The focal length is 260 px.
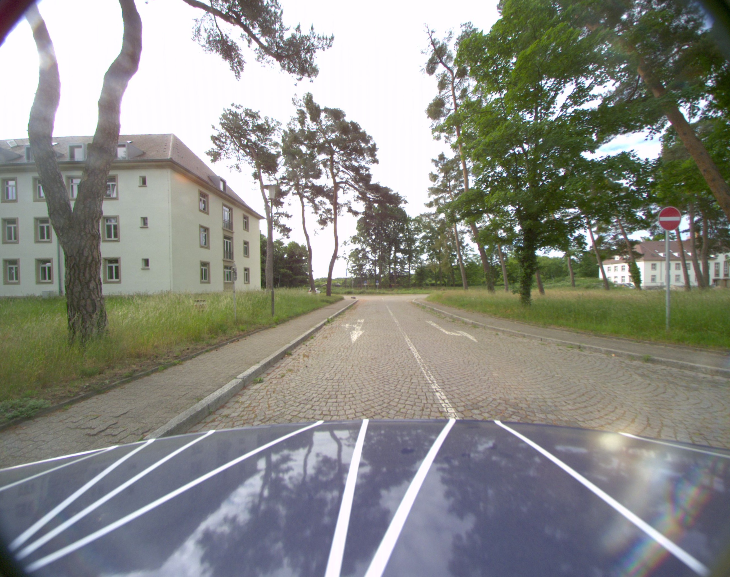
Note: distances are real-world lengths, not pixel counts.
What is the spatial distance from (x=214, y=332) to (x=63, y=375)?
10.6 feet

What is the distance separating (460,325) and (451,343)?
167 inches

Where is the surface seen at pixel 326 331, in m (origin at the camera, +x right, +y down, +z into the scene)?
(-1.52, 1.53, 9.70)

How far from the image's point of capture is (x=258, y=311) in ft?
33.7

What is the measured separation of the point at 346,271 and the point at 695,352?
76.0m

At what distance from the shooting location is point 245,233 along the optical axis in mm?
33611

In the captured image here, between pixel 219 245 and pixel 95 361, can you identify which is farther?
pixel 219 245

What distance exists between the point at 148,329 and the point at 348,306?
1555 centimetres

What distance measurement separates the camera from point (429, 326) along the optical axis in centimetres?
1070

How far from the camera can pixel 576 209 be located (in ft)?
36.5

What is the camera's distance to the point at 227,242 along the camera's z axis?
29.9 m

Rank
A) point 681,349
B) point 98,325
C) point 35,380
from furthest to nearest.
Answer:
point 681,349, point 98,325, point 35,380

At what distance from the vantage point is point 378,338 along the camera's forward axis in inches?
315

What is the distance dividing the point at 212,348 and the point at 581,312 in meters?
11.5

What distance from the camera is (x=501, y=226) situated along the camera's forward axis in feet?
41.3

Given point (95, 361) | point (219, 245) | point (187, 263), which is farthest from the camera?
point (219, 245)

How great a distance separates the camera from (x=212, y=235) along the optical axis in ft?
88.0

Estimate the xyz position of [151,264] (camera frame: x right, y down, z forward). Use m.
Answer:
(-18.07, -2.29, 21.57)

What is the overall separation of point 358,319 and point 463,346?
6.75 meters

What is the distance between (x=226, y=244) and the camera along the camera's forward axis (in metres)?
29.5

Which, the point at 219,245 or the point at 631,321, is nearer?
the point at 631,321

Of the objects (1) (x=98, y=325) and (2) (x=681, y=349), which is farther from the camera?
(2) (x=681, y=349)

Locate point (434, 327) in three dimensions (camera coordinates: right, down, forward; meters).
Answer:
(2.75, 1.46, 10.32)
